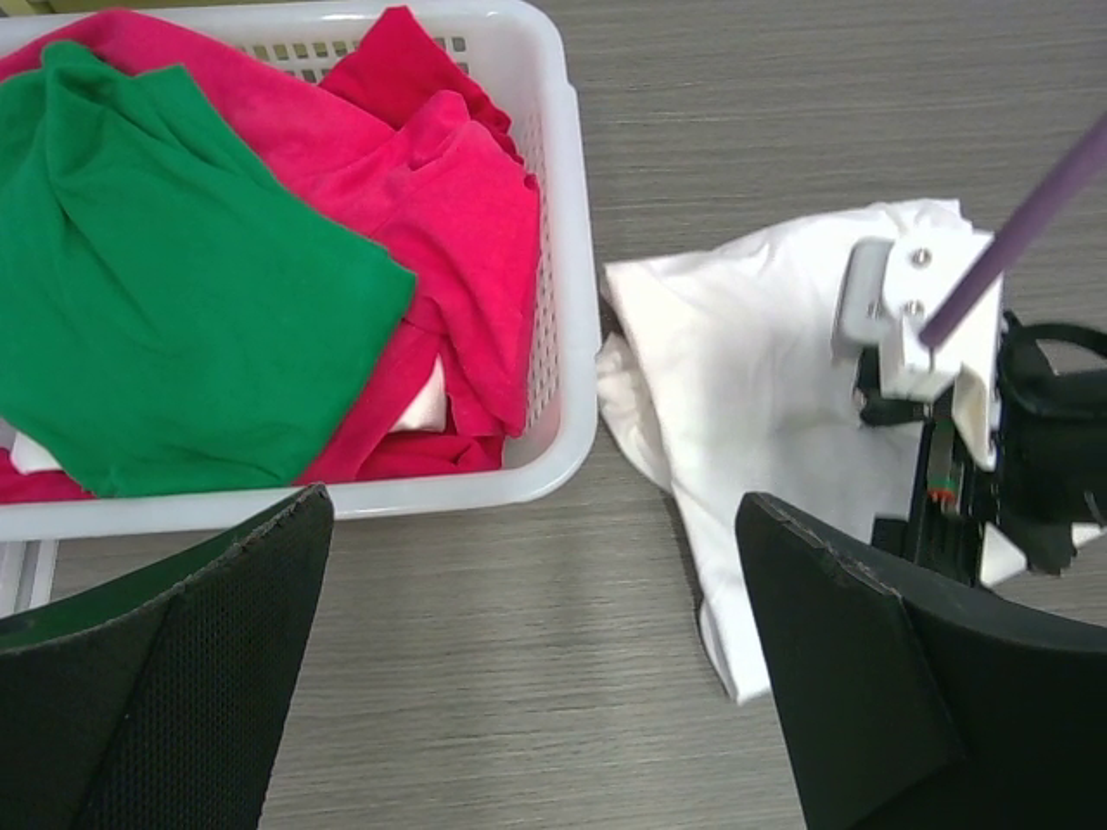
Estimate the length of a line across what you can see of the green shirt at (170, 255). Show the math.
Actual size: about 17.2 cm
Endpoints: (16, 427), (257, 160)
Size in pixels = sqrt((257 - 16)^2 + (427 - 160)^2) = 360 px
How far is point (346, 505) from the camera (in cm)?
25.9
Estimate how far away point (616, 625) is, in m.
0.348
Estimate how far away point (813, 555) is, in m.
0.109
